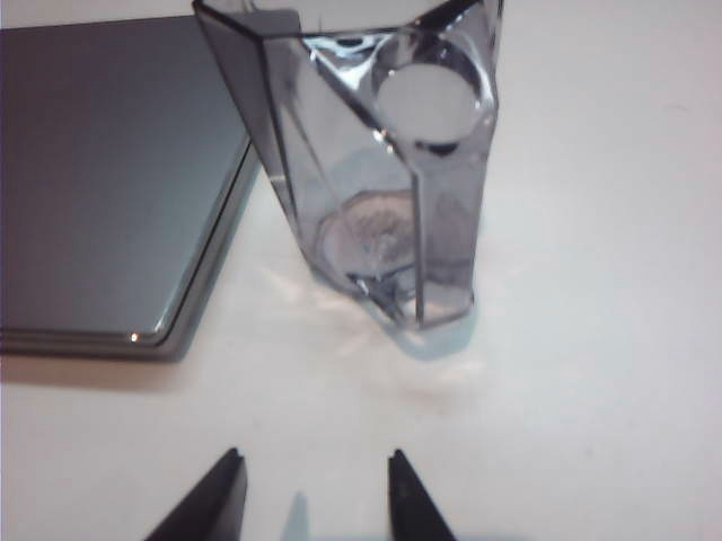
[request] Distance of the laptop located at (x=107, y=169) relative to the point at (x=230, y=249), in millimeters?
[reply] 69mm.
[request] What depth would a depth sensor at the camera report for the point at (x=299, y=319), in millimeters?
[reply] 190mm.
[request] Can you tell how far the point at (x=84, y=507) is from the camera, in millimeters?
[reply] 155mm.
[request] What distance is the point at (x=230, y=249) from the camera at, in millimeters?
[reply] 217mm.
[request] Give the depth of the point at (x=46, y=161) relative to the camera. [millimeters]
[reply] 238mm.
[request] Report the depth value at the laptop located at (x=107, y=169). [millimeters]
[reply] 229mm.
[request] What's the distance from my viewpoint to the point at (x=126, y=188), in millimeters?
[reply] 219mm.
